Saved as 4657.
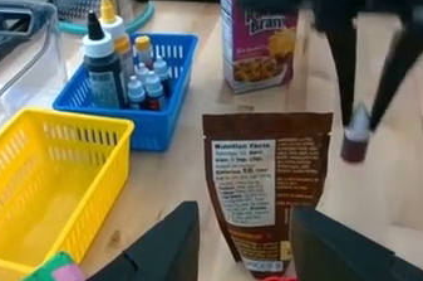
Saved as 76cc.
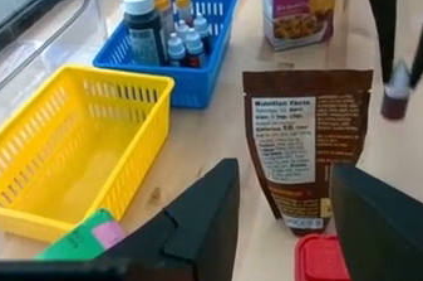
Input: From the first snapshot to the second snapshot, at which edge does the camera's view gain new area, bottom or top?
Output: bottom
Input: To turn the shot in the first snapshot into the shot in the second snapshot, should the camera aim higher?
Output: no
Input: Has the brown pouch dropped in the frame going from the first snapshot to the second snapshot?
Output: no
